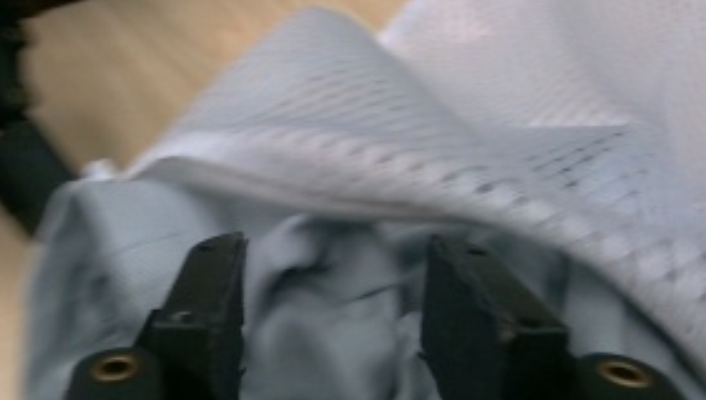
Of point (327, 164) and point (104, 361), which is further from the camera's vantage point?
point (327, 164)

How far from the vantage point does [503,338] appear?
7.2 cm

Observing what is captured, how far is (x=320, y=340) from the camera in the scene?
15.0 cm

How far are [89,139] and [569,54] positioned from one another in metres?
0.234

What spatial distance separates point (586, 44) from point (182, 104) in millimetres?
202

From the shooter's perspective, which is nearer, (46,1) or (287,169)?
(287,169)

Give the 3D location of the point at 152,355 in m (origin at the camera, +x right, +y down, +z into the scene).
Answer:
(-0.026, 0.020, 0.066)

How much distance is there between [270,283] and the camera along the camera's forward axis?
0.160 m

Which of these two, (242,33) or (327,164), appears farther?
(242,33)

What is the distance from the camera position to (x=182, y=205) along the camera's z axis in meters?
0.158

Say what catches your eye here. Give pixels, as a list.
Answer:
- mesh bag [553,124]
- crumpled grey garment [340,313]

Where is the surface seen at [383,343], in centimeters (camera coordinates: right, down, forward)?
(0.8, 3.9, 15.0)

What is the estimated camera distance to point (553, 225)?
0.454 ft

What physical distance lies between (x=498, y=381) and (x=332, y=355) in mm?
79

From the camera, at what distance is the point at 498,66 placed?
28.3cm

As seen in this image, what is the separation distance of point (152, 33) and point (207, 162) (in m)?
0.162

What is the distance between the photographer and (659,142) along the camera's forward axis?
0.852 ft

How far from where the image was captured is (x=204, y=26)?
0.288m
